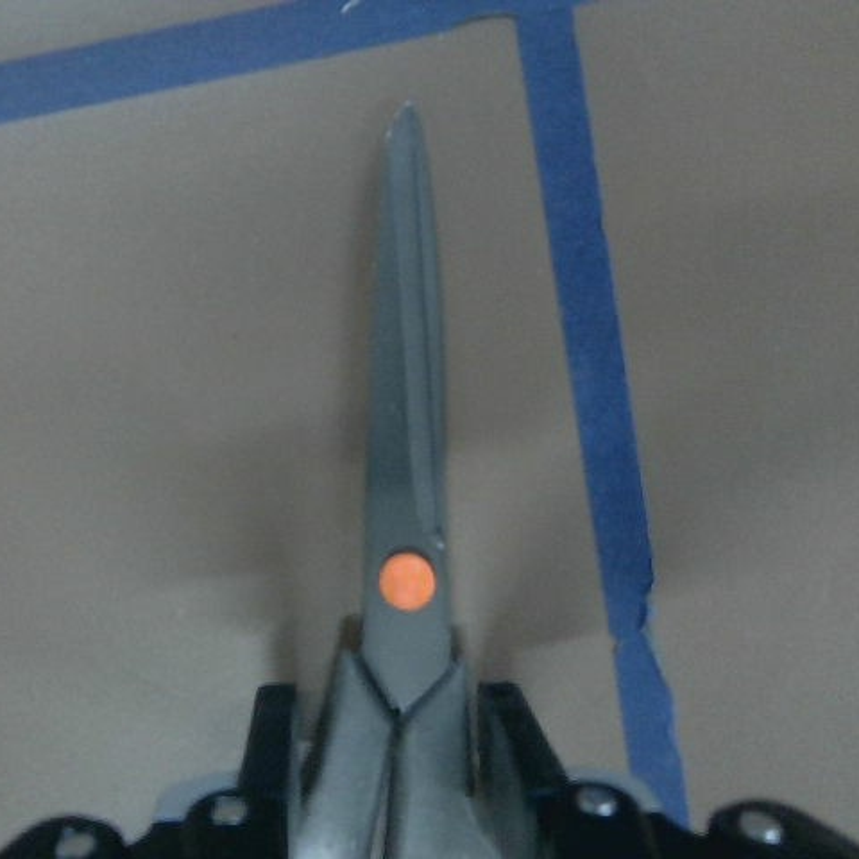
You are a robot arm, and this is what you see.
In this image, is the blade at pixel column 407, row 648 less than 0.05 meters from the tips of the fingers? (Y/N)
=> Y.
